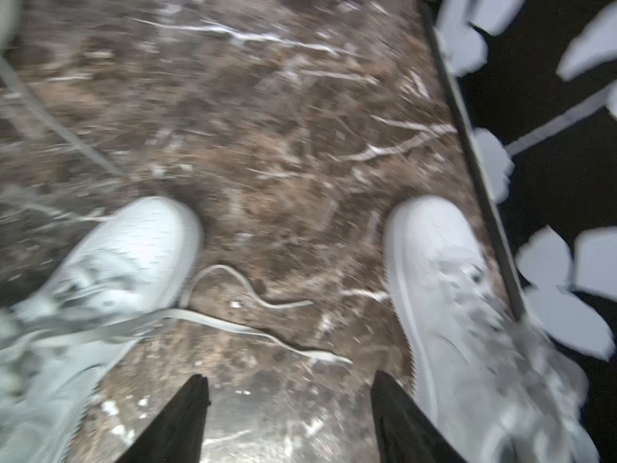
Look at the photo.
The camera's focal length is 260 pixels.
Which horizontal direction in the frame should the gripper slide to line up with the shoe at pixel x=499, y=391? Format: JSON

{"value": "right"}

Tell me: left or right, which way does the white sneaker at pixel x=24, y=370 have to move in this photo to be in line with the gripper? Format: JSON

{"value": "right"}

